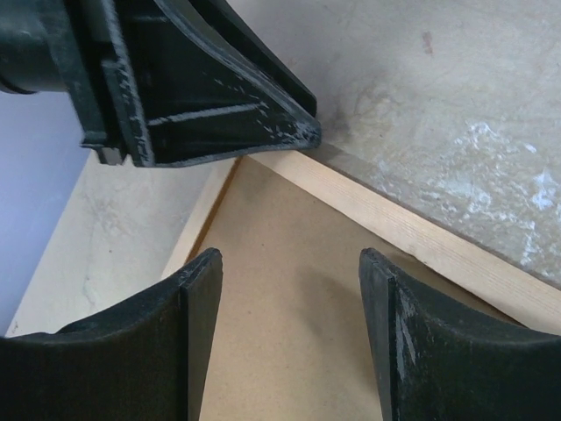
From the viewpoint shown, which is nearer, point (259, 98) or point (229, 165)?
point (259, 98)

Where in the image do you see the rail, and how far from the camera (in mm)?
(442,250), 150 mm

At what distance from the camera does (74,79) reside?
14.5 cm

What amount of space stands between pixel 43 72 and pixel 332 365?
17.3 cm

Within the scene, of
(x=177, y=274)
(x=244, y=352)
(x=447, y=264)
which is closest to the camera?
(x=177, y=274)

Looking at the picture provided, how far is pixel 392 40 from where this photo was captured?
0.188 m

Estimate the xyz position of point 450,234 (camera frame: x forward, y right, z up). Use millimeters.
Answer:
(150, 68, -10)

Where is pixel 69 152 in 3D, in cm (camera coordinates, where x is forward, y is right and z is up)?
(43.4, -23.6, 6.5)

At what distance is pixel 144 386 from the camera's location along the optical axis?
72 millimetres

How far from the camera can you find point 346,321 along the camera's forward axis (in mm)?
171

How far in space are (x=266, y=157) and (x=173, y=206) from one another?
0.306 feet

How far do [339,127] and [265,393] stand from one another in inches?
5.58

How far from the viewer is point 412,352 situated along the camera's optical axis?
0.082 metres

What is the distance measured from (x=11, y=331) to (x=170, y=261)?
307 millimetres

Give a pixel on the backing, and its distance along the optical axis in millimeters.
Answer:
[293, 333], 189 millimeters

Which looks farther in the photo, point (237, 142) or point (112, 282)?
point (112, 282)

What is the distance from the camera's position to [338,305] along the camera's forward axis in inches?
6.91

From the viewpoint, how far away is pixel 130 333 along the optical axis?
69 mm

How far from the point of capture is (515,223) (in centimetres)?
13.6
